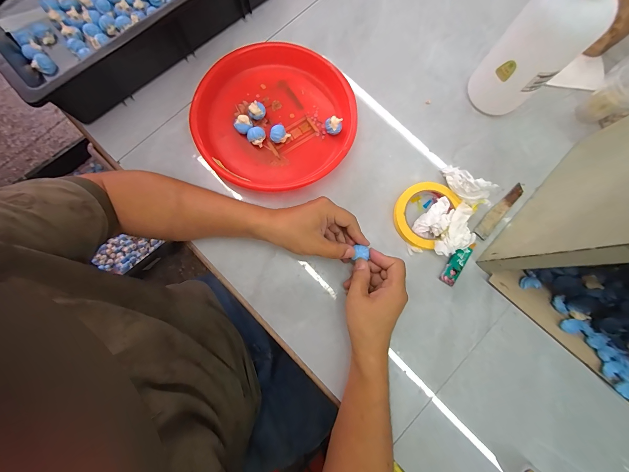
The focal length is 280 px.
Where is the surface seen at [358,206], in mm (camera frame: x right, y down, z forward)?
(72, -49, 445)

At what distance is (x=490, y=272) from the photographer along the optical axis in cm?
41.9

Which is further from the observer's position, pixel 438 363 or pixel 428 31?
pixel 428 31

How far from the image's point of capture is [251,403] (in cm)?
46.3

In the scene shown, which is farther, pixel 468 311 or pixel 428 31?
pixel 428 31

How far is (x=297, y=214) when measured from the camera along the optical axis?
0.364m

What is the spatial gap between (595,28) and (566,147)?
0.203 meters

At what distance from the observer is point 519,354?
1.335 feet

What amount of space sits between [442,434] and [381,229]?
30.1 centimetres

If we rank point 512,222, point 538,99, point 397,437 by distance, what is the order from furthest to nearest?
point 538,99
point 512,222
point 397,437

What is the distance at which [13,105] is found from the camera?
3.977ft

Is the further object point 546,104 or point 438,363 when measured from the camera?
point 546,104

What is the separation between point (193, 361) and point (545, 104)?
0.705 m

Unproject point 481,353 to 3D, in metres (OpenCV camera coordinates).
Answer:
(0.249, 0.174, 0.410)

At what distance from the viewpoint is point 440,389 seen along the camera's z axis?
39.7 centimetres

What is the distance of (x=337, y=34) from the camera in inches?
19.75

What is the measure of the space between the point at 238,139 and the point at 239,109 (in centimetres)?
5.9

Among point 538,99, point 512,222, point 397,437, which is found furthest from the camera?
point 538,99

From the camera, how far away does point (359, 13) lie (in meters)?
0.504

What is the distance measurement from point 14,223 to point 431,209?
488 mm

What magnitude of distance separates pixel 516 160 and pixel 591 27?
184mm

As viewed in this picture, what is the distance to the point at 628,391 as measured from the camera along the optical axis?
37.6 centimetres

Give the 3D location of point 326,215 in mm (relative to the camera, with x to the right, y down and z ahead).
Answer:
(15, -27, 360)
